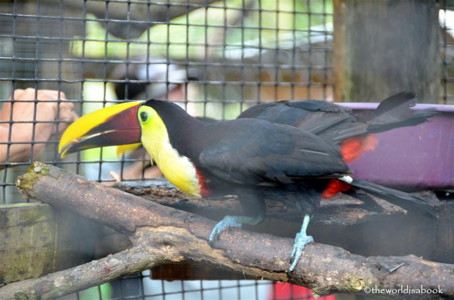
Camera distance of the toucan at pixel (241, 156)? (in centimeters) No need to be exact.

95 cm.

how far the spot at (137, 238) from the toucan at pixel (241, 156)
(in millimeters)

177 mm.

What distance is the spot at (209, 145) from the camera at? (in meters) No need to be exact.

0.97 m.

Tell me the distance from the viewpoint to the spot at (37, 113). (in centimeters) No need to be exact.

118 cm.

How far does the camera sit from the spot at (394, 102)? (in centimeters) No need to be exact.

99 cm.

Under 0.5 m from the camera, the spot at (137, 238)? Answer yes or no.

No.

